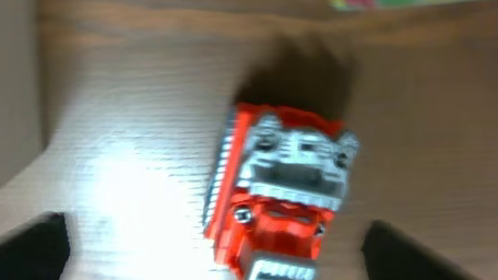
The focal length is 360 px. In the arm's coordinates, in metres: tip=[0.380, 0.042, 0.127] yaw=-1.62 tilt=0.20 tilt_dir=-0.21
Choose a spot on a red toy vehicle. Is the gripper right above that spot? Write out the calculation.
Red toy vehicle: at (277, 188)
Where the gripper would land: (207, 118)
Error right in the image ≈ 0.034 m
Error up in the image ≈ -0.020 m
Image right, in the arm's axes = (cos(yaw), sin(yaw)) = (cos(-1.62), sin(-1.62)) = (-0.049, -0.999)
Image up, in the arm's axes = (-sin(yaw), cos(yaw)) = (0.999, -0.049)
Move = error right × image right + error up × image up = 0.034 × (-0.049, -0.999) + (-0.020) × (0.999, -0.049) = (-0.022, -0.033) m
Target = tip + move = (0.380, 0.042) + (-0.022, -0.033) = (0.358, 0.009) m
Length of the move = √((-0.022)² + (-0.033)²) = 0.040 m
Lined up (within 0.02 m)? 0.040 ≥ 0.02, so no
